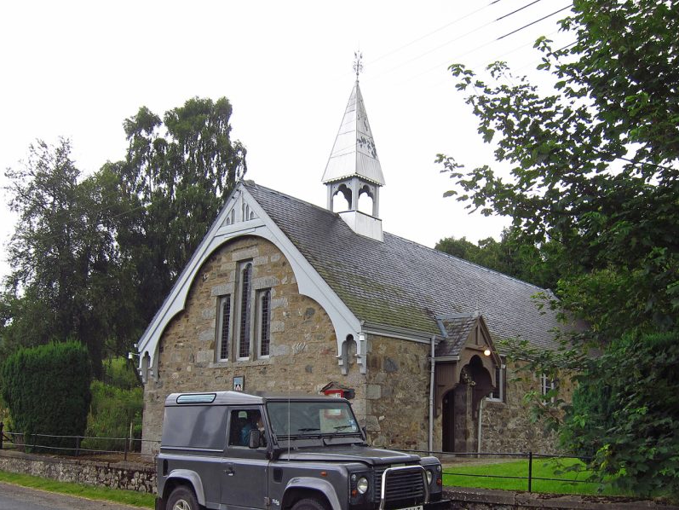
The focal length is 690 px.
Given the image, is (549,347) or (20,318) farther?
(20,318)

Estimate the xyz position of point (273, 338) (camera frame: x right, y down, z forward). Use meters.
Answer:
(-1.76, 2.20, 18.26)

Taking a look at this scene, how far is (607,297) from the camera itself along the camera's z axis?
8205 mm

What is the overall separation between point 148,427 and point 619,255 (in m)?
16.6

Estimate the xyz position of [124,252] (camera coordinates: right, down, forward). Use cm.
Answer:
(-1140, -11, 3665)

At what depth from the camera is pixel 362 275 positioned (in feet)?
62.5

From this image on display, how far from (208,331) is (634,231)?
1457cm

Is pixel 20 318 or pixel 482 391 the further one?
pixel 20 318

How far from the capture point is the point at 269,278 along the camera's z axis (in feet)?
60.8

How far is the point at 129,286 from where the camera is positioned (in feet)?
114

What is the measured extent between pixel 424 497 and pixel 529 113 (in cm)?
491

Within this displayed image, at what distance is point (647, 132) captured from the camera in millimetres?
7162

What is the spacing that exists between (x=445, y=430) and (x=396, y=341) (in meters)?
4.03

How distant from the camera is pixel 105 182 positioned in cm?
3527

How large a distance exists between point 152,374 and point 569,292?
15186mm

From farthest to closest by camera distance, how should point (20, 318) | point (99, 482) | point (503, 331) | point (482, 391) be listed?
point (20, 318)
point (503, 331)
point (482, 391)
point (99, 482)

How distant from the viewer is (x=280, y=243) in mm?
18108

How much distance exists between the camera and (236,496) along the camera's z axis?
8890 millimetres

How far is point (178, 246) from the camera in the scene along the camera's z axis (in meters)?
37.0

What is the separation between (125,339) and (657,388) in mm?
33290

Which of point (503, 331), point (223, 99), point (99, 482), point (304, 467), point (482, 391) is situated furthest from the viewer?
point (223, 99)

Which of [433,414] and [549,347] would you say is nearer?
[433,414]

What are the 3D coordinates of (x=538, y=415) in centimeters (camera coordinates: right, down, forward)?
(227, 183, 789)
